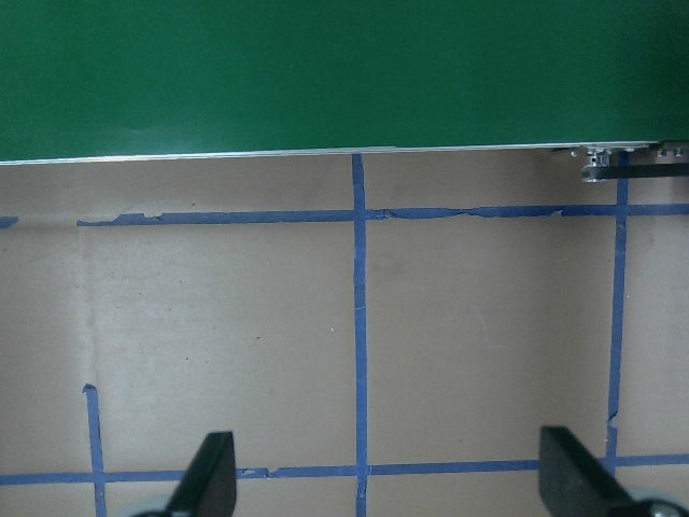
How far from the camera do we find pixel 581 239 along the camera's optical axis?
45.7 cm

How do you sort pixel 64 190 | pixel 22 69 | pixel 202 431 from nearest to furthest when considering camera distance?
pixel 22 69 < pixel 64 190 < pixel 202 431

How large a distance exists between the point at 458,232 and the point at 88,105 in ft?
1.036

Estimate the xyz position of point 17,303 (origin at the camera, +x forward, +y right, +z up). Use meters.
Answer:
(0.452, -0.298, -0.040)

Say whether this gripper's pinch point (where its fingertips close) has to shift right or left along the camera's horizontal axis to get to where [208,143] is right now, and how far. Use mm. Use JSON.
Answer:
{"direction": "left", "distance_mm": 114}

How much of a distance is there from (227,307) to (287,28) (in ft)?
0.790

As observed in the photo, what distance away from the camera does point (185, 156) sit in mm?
370

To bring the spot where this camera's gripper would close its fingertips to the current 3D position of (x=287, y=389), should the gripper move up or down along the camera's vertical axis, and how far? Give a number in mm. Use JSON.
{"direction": "down", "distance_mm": 64}

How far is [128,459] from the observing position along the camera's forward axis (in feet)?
1.548

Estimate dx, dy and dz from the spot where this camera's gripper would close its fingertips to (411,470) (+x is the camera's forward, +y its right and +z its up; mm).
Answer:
(319, 50, -145)

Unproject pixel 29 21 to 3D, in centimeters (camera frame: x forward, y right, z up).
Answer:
(36.1, -23.1, 17.3)

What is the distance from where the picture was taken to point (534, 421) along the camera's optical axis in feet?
1.563

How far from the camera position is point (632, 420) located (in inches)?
18.83

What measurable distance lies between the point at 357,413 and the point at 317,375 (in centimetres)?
5.3

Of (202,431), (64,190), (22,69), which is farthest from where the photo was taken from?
(202,431)

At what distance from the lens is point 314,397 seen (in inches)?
18.48

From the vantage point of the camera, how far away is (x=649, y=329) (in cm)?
46.8

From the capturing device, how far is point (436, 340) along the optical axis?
1.527 feet

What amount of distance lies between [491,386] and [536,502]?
12.8cm

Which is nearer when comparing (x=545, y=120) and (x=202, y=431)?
(x=545, y=120)

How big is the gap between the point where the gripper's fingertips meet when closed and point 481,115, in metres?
0.282

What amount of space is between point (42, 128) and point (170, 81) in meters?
0.101

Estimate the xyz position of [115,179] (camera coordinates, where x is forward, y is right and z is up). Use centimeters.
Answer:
(44.2, -20.4, 7.0)

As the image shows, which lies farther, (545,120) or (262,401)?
(262,401)

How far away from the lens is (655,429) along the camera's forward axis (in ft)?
1.575

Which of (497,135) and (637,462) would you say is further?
(637,462)
